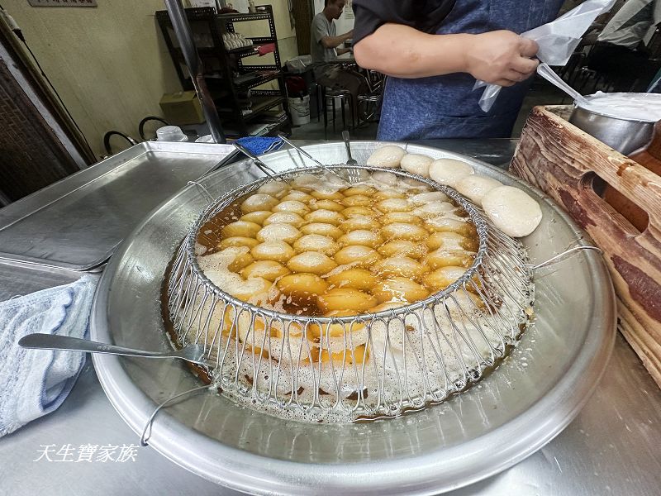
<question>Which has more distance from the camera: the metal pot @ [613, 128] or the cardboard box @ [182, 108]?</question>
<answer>cardboard box</answer>
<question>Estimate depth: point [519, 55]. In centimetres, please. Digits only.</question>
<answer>89.9</answer>
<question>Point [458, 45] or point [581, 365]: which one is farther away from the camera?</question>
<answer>point [458, 45]</answer>
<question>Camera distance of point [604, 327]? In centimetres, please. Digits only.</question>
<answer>58.7</answer>
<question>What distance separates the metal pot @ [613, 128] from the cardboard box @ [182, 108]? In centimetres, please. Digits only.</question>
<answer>264.7</answer>
